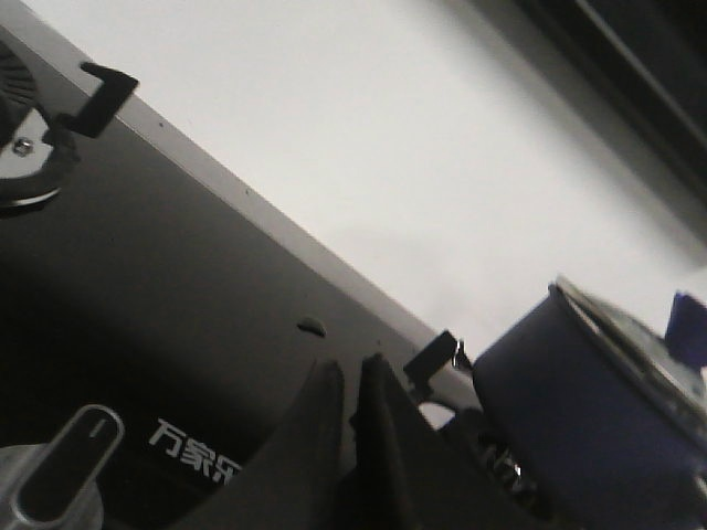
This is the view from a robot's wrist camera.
nearest pick (the point at (x=594, y=176), the point at (x=357, y=454))	point at (x=357, y=454)
nearest pick (the point at (x=570, y=432), the point at (x=443, y=151))	point at (x=570, y=432)
nearest pick (the point at (x=408, y=39), the point at (x=536, y=297))	point at (x=408, y=39)
viewer distance to the point at (x=681, y=315) (millimetres)	335
the point at (x=536, y=297) / the point at (x=570, y=432) distance (millimetres)	339
3D dist the point at (x=443, y=151) to the point at (x=357, y=454) (millimetres)	491
the point at (x=408, y=39) to the point at (x=594, y=176) straight line (millimetres)	240
